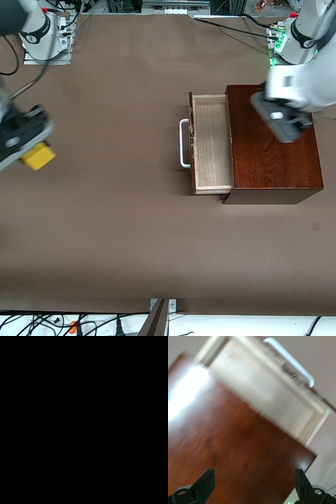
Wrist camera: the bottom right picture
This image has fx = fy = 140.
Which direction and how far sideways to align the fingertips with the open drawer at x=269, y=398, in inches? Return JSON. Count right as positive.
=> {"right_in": 1}
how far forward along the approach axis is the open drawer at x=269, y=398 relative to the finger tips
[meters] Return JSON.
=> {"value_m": 0.20}
